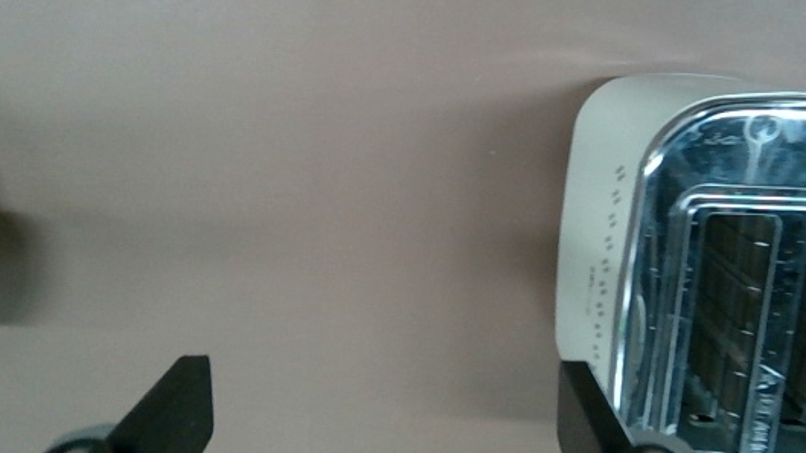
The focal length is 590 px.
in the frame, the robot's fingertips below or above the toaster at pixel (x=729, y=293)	Below
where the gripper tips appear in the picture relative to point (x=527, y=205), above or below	Below
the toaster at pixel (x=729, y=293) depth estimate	13 inches
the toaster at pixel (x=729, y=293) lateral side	Right
